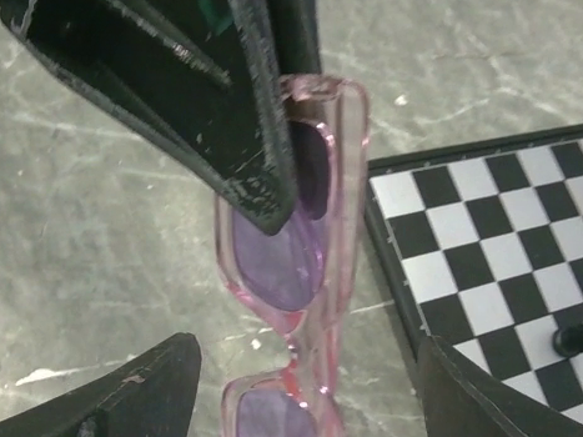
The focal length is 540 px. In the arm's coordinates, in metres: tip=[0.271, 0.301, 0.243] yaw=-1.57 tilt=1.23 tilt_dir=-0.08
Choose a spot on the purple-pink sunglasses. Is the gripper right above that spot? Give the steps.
Purple-pink sunglasses: pixel (280, 252)
Spot straight below the gripper: (304, 349)
Gap right in the image ≈ -0.009 m
Gap up in the image ≈ 0.024 m
Image right, in the arm's axes = (cos(yaw), sin(yaw)) = (cos(-1.57), sin(-1.57)) = (0.001, -1.000)
Image up, in the arm's axes = (-sin(yaw), cos(yaw)) = (1.000, 0.001)
Move = gap right × image right + gap up × image up = -0.009 × (0.001, -1.000) + 0.024 × (1.000, 0.001) = (0.024, 0.009) m
Goal = tip + move = (0.271, 0.301) + (0.024, 0.009) = (0.295, 0.310) m
Length of the move = √(0.024² + 0.009²) = 0.026 m
Lined up (within 0.02 m)? 0.026 ≥ 0.02, so no
